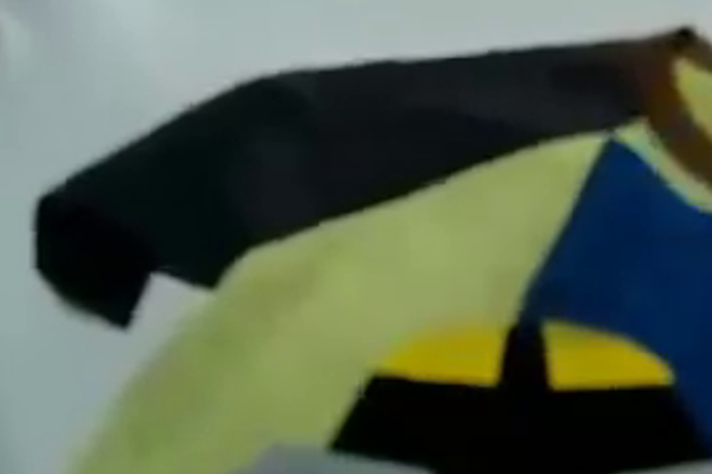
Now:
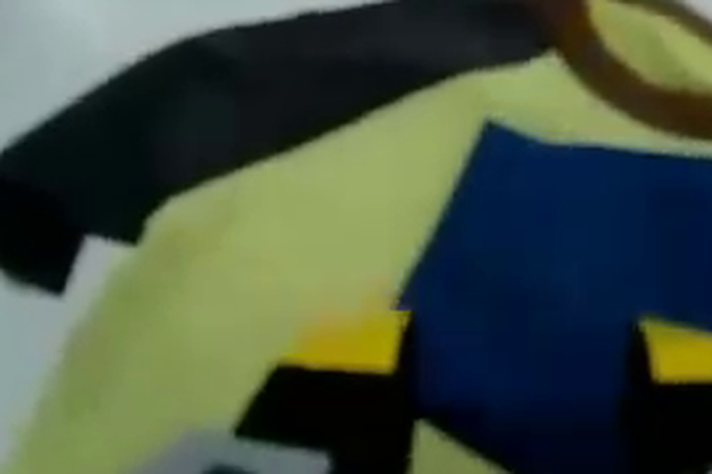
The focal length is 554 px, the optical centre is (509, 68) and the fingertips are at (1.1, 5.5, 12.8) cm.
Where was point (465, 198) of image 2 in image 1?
[552, 269]
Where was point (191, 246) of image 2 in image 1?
[271, 298]
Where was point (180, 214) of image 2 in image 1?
[261, 265]
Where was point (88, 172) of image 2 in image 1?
[163, 213]
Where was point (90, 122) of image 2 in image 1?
[164, 159]
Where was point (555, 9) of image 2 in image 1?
[644, 76]
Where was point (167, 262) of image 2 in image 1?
[245, 312]
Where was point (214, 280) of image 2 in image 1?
[293, 336]
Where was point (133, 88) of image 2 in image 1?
[207, 125]
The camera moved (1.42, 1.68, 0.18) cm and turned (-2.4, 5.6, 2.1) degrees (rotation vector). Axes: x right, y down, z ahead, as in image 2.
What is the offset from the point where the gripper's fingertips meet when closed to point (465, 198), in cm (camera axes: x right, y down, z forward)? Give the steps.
Match in image 1: (552, 269)
Lens distortion: too large to triangulate
Depth by eye ≈ 18.3 cm
Right of the camera = (x − centre x) × depth ÷ focal length = (465 − 509) × 18.3 ÷ 554 = -1.5 cm
Down from the camera = (y − centre y) × depth ÷ focal length = (198 − 68) × 18.3 ÷ 554 = 4.3 cm
Offset = (right, down, depth) − fingertips = (-1.5, 4.3, 18.3) − (1.1, 5.5, 12.8) = (-2.6, -1.2, 5.5) cm
Between the fingers? no
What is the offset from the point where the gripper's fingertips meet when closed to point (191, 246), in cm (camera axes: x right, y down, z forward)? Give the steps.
Match in image 1: (271, 298)
Lens distortion: too large to triangulate
Depth by eye ≈ 18.1 cm
Right of the camera ≈ -12.3 cm
Down from the camera ≈ 6.9 cm
Offset = (right, down, depth) − fingertips = (-12.3, 6.9, 18.1) − (1.1, 5.5, 12.8) = (-13.4, 1.4, 5.3) cm
Between the fingers? no
